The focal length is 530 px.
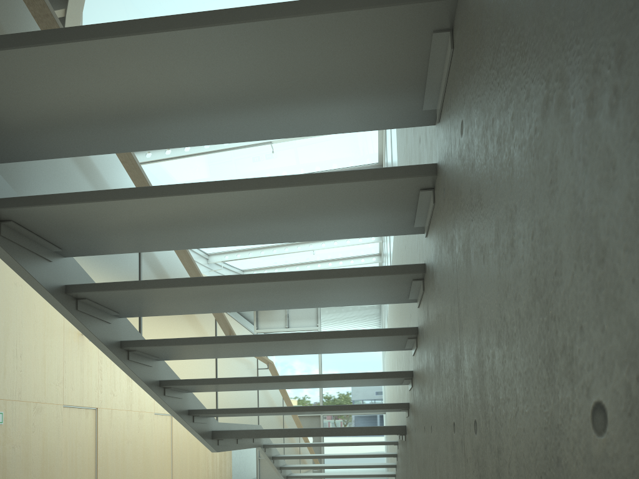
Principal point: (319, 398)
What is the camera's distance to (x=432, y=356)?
193 cm

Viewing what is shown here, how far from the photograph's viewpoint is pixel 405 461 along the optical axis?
4.23 m

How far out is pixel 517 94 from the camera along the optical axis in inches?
28.4

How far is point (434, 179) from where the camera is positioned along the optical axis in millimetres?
1648

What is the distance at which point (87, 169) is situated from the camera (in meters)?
2.51

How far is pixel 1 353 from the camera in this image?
21.0ft

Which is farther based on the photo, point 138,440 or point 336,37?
point 138,440

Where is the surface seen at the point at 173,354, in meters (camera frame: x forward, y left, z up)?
(2.98, 0.82, 0.24)

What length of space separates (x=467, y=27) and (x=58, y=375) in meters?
7.60

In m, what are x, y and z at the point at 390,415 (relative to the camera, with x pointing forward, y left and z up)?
(8.99, -1.21, -0.30)

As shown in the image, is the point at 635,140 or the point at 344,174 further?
the point at 344,174

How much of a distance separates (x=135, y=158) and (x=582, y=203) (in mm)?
2664

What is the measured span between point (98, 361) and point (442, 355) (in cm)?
804

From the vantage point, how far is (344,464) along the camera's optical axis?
716 centimetres

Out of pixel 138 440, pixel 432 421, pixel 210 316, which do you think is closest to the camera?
pixel 432 421

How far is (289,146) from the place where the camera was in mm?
8336

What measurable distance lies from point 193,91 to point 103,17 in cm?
537

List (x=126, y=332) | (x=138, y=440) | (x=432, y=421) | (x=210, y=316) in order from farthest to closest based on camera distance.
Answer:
(x=138, y=440), (x=210, y=316), (x=126, y=332), (x=432, y=421)

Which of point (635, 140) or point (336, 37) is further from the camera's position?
point (336, 37)

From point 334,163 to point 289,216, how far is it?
311 inches

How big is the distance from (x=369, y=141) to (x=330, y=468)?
17.3ft

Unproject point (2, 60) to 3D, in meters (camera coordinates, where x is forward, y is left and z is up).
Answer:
(1.30, 0.78, 0.83)

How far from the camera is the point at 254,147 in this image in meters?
8.27
